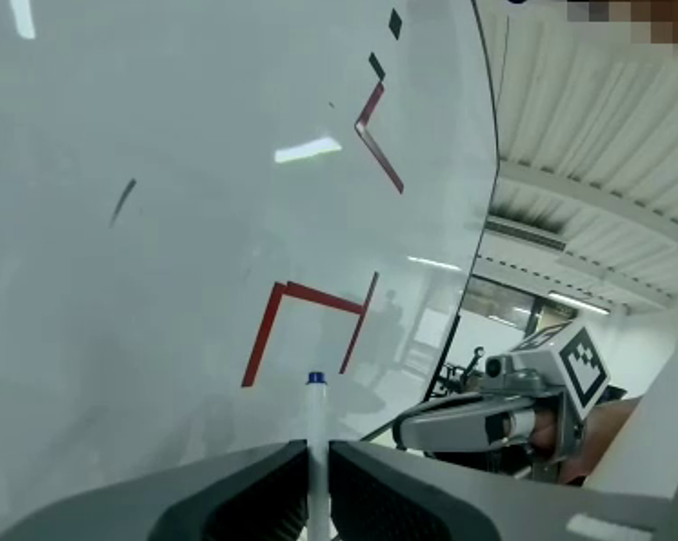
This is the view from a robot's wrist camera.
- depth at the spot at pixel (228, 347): 16.1 cm
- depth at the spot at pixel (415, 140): 31.2 cm
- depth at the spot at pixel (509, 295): 485.3 cm
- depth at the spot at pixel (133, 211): 10.2 cm
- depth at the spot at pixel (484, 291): 494.5 cm
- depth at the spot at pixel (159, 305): 11.9 cm
